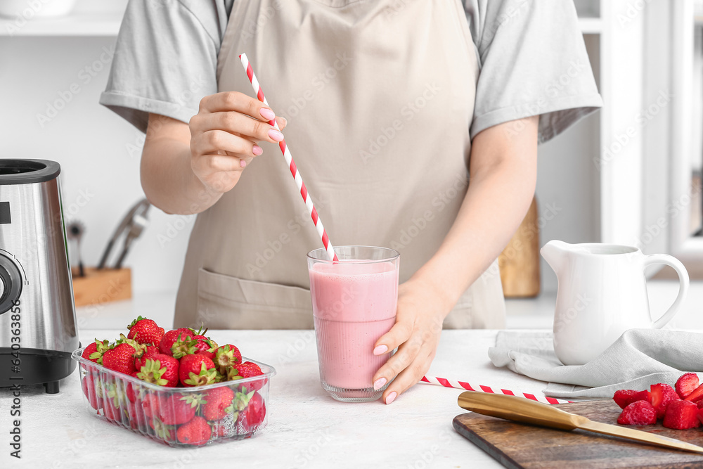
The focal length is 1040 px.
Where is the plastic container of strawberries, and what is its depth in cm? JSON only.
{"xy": [176, 404], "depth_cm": 79.0}
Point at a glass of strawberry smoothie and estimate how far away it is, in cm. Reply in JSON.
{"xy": [353, 316], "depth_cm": 89.8}
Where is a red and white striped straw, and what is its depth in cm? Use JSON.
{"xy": [291, 164], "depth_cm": 92.9}
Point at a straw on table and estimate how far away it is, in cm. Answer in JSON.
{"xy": [488, 389], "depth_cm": 90.5}
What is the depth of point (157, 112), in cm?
117.5
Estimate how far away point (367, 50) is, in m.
1.178
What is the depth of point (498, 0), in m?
1.188
